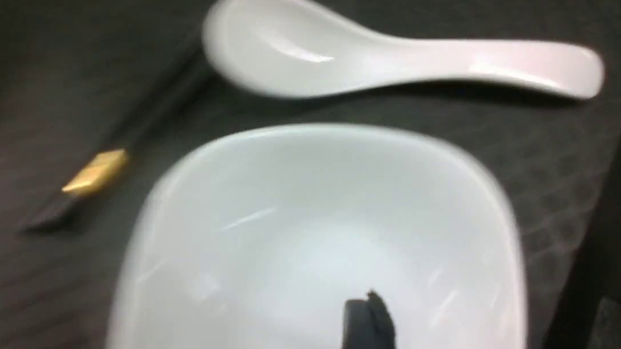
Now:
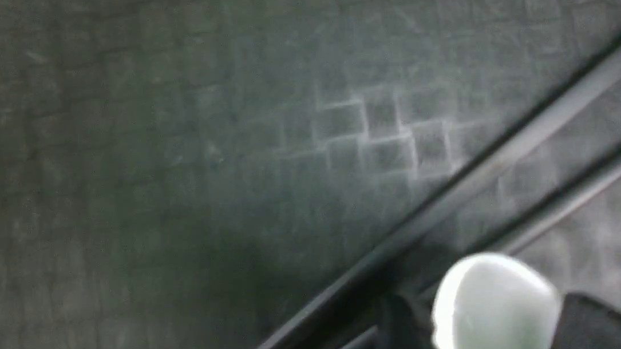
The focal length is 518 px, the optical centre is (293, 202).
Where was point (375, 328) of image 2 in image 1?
on the gripper
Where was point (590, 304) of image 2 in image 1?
on the gripper
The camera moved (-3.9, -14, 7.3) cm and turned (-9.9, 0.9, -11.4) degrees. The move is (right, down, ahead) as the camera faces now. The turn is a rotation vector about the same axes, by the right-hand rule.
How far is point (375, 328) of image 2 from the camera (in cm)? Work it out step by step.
In image 1: it moves with the camera, so can't triangulate
Depth ≈ 12.2 cm
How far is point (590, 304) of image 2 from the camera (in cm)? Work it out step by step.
In image 1: it moves with the camera, so can't triangulate
Depth ≈ 10.3 cm
